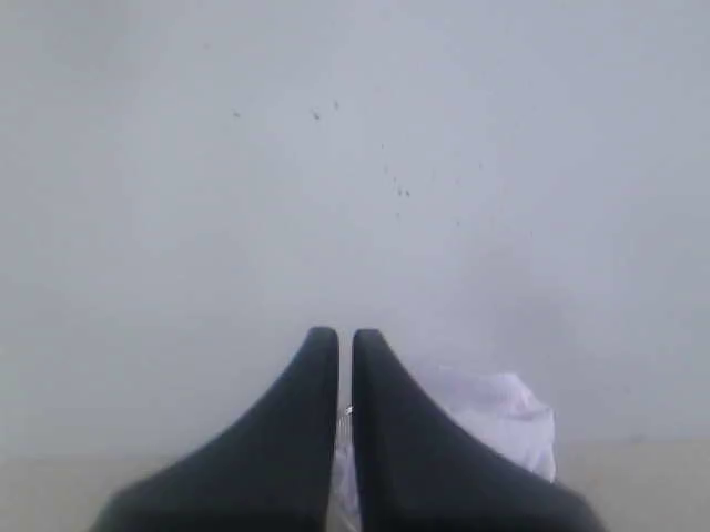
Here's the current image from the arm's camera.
> Now determine: the spot at x=222, y=23 or the spot at x=470, y=349, which is farther from the camera?
Options: the spot at x=222, y=23 | the spot at x=470, y=349
the spot at x=470, y=349
> How far from the camera would you say the spot at x=604, y=129 is?
Options: 61.6 centimetres | 34.9 centimetres
61.6 centimetres
> Could you estimate how far the spot at x=316, y=26 is from the camera?
Options: 57.3 centimetres | 108.8 centimetres
57.3 centimetres
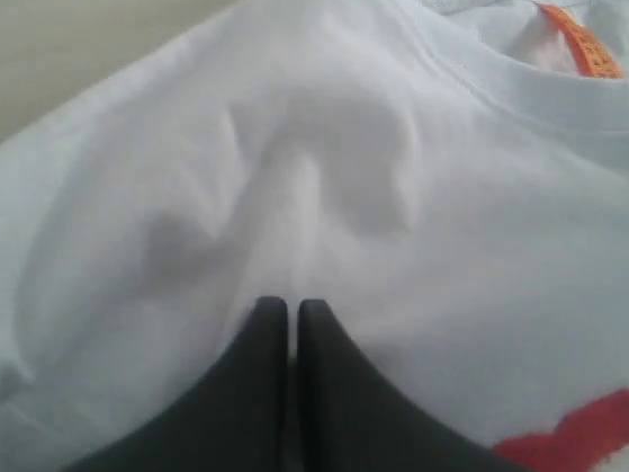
> Now determine: the collar at pixel x=475, y=77 or the spot at x=12, y=380, which is farther from the camera?
Options: the spot at x=12, y=380 | the collar at pixel x=475, y=77
the collar at pixel x=475, y=77
> How far from the camera would you say the spot at x=501, y=406 is?
Options: 13.5 centimetres | 7.5 centimetres
13.5 centimetres
> Could you estimate how far the spot at x=125, y=261 is from the camera?
Options: 32.2 centimetres | 7.2 centimetres | 11.8 centimetres | 19.5 centimetres
11.8 centimetres
